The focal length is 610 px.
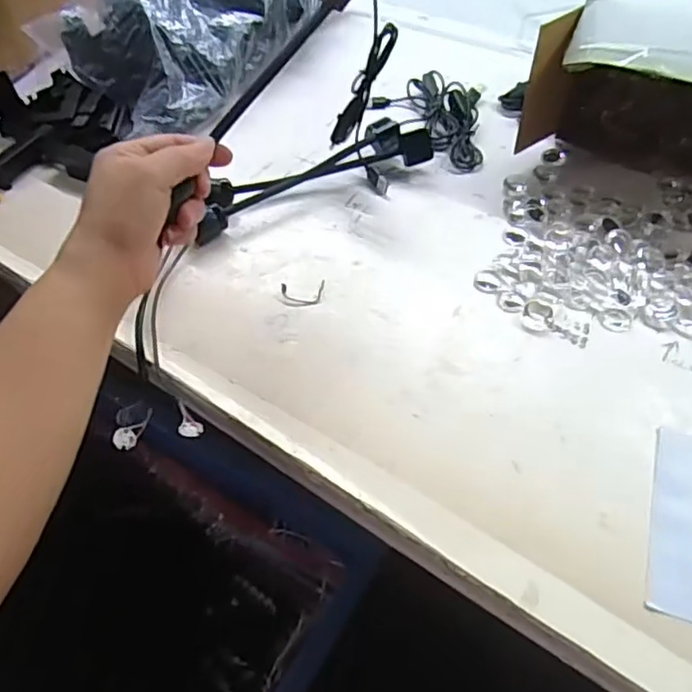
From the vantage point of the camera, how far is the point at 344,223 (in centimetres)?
53.8

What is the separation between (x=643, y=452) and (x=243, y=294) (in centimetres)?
30.2

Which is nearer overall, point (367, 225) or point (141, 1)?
point (367, 225)

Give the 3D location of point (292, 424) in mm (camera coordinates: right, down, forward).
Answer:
(-36, 52, 407)

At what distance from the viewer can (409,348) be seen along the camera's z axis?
0.443 metres

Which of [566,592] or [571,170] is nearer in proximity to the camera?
[566,592]

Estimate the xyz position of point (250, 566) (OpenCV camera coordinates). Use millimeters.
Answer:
(-154, 356, 986)

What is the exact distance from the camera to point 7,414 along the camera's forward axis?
31.0cm

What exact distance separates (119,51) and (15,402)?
0.471 metres

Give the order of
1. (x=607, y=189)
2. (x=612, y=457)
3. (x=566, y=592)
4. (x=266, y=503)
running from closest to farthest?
(x=566, y=592)
(x=612, y=457)
(x=607, y=189)
(x=266, y=503)

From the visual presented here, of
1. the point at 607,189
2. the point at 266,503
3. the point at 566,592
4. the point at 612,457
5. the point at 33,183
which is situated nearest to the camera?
the point at 566,592

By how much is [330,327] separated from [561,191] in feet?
0.803

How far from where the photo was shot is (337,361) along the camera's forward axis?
0.441 metres

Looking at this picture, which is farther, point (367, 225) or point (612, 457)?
point (367, 225)

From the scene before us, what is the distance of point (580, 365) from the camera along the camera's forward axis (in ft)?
1.382

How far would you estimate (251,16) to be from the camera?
65.5 centimetres

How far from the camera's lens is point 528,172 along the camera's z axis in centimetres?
55.4

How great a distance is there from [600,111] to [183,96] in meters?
0.413

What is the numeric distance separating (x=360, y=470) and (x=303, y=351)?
0.340ft

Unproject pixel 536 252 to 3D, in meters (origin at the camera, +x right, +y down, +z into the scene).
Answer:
(0.151, -0.074, 0.482)

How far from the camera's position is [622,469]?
0.369 metres

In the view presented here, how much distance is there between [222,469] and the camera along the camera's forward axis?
706 mm

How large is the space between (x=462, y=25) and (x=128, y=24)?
39.7 cm
